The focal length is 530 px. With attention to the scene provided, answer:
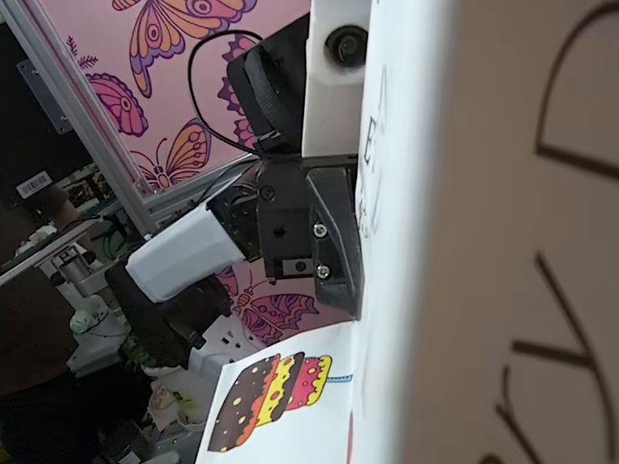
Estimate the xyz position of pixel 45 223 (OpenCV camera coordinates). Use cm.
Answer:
(-43.3, -1.2, 92.3)

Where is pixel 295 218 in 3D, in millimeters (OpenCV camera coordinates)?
(-6, -6, 286)

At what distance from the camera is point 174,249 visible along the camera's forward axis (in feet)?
1.687

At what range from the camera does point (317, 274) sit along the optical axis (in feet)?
0.906

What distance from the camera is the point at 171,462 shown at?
920 millimetres

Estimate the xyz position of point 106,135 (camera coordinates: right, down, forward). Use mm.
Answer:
(-287, -128, 797)

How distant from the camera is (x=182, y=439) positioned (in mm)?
976

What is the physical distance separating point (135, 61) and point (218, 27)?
12.6cm

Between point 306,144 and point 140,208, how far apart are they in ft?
1.979

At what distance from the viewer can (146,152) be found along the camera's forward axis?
80.7cm

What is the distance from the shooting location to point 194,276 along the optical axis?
51.7 cm

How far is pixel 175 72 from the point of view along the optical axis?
2.475 ft

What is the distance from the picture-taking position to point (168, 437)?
1.008 metres

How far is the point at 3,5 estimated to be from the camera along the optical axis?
2.389 ft

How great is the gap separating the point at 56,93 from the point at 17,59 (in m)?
0.170
